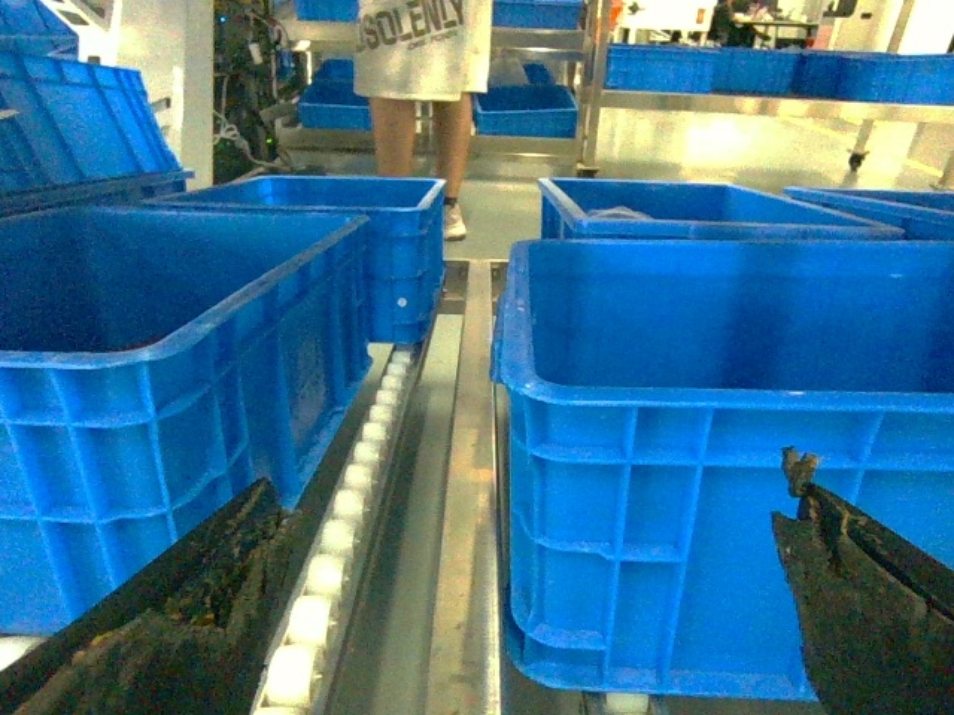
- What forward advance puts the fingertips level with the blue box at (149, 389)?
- roughly 13.2 centimeters
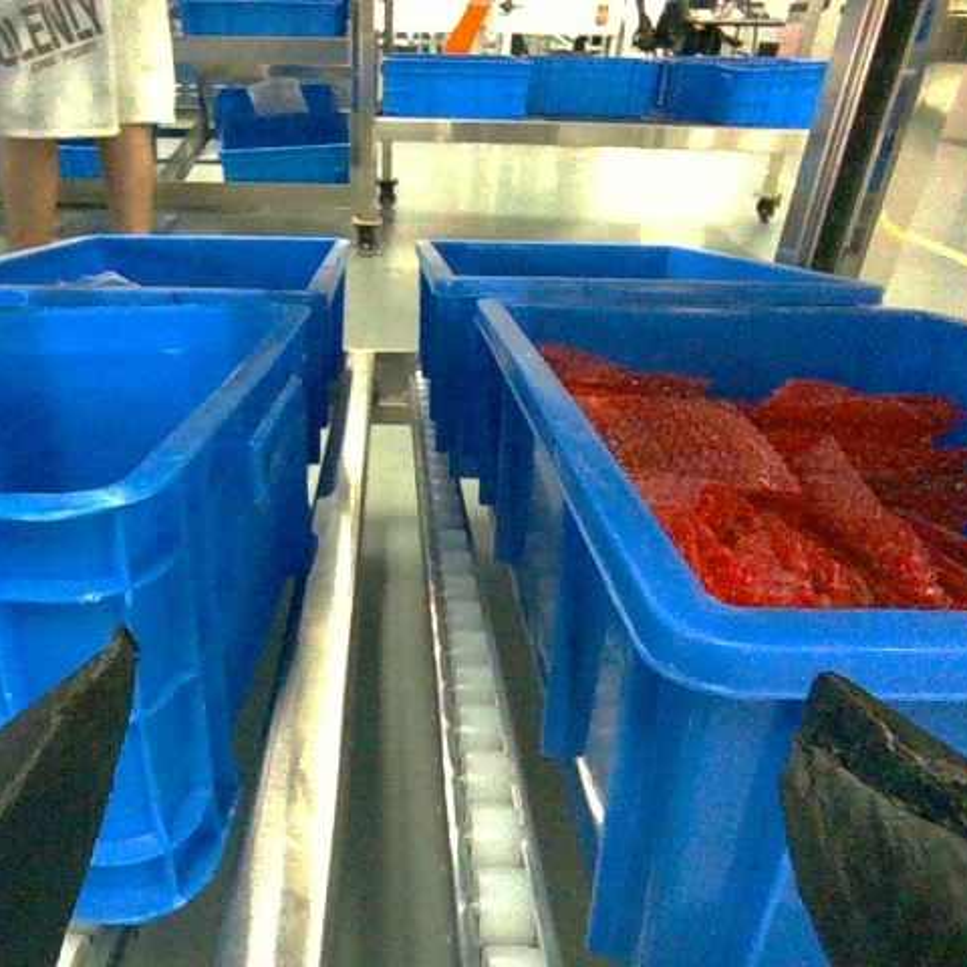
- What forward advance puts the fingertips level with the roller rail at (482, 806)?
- roughly 16.7 centimeters
